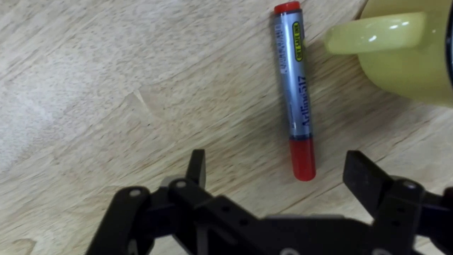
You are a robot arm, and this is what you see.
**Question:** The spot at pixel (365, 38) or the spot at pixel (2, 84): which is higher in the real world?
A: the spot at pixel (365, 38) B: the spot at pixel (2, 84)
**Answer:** A

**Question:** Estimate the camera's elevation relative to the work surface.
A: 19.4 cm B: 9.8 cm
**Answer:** A

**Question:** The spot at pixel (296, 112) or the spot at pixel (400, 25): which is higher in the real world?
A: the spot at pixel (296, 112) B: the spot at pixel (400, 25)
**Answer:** B

